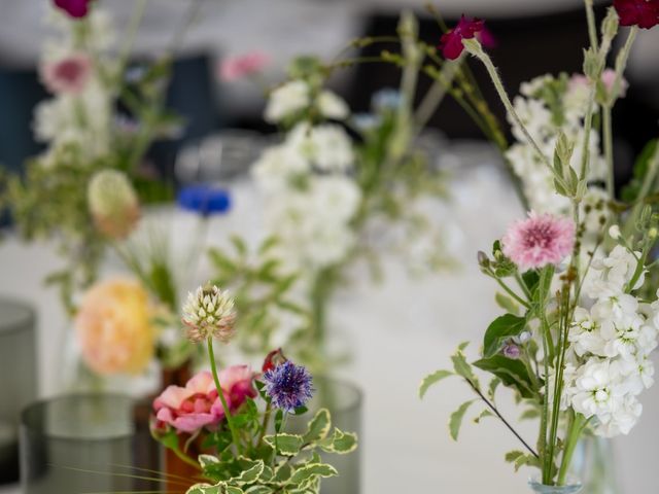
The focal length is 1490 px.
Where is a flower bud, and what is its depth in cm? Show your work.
Location: (112, 203)
Opposite edges: (104, 170), (122, 238)
Apparent span = sqrt((122 - 104)^2 + (238 - 170)^2) = 70 px
Actual span: about 4.9 cm
Distance = focal length * actual span / apparent span = 1490 * 4.9 / 70 = 104.3 cm
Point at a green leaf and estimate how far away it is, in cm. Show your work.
Location: (509, 374)
Opposite edges: (482, 358), (536, 393)
Apparent span = sqrt((536 - 482)^2 + (393 - 358)^2) = 64 px
Actual span: about 3.3 cm
Distance = focal length * actual span / apparent span = 1490 * 3.3 / 64 = 76.8 cm
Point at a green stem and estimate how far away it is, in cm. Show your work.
Location: (504, 95)
Opposite edges: (470, 39), (552, 173)
Apparent span = sqrt((552 - 470)^2 + (173 - 39)^2) = 157 px
Actual span: about 7.4 cm
Distance = focal length * actual span / apparent span = 1490 * 7.4 / 157 = 70.2 cm
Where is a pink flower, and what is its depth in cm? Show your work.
Location: (203, 399)
Opposite edges: (155, 419), (253, 378)
Apparent span = sqrt((253 - 155)^2 + (419 - 378)^2) = 106 px
Actual span: about 5.4 cm
Distance = focal length * actual span / apparent span = 1490 * 5.4 / 106 = 75.9 cm
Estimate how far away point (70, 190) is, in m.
1.158
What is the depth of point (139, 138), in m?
1.213
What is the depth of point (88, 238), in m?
1.191
